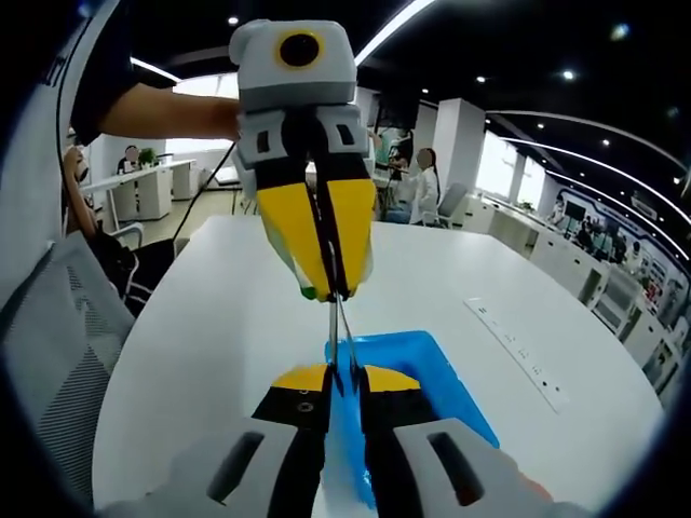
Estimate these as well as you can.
The difference in camera distance, pixel (292, 296) minus pixel (311, 295), is 266 mm.
Of pixel (520, 152) and pixel (179, 262), the one nearer the lens is pixel (179, 262).
Along the depth axis, pixel (526, 267) lies beyond pixel (290, 118) by 553 mm.
In camera coordinates, pixel (527, 290) has a depth of 497 mm.
The vector from pixel (520, 152) to pixel (527, 290) has a length of 5969 mm.
The real-world distance between pixel (526, 267) and pixel (290, 118) is approximately 913 mm.
